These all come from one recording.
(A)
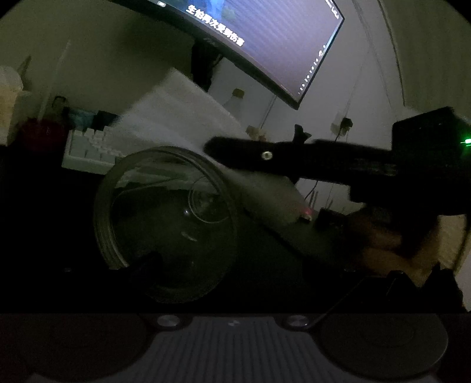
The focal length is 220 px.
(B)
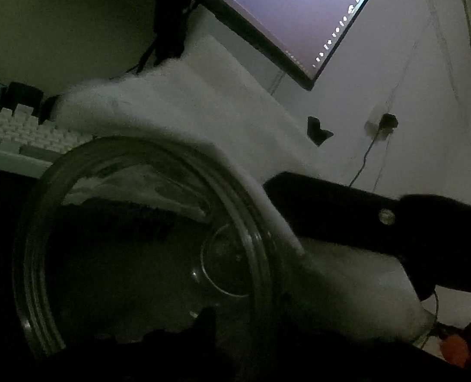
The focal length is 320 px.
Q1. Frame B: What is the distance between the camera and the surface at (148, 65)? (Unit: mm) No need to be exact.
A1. 564 mm, roughly.

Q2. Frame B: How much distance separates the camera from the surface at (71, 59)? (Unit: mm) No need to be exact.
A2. It's 479 mm away.

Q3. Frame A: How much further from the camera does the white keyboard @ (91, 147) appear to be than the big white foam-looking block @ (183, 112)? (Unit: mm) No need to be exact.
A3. The gap is 122 mm.

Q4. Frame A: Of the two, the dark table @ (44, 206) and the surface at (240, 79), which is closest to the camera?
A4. Looks like the dark table @ (44, 206).

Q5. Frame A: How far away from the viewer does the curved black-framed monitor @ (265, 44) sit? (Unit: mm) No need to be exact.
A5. I'd say 349 mm.

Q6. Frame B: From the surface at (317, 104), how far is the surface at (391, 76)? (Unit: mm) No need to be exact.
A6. My estimate is 389 mm.

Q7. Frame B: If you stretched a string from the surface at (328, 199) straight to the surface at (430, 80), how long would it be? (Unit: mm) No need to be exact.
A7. approx 1455 mm

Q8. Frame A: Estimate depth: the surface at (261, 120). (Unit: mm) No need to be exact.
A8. Maybe 757 mm.

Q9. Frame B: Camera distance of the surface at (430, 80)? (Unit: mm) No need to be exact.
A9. About 1175 mm.

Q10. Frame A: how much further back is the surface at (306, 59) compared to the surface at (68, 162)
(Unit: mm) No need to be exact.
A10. About 211 mm further away.

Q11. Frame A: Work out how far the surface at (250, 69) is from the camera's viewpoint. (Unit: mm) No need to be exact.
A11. Estimated at 368 mm.

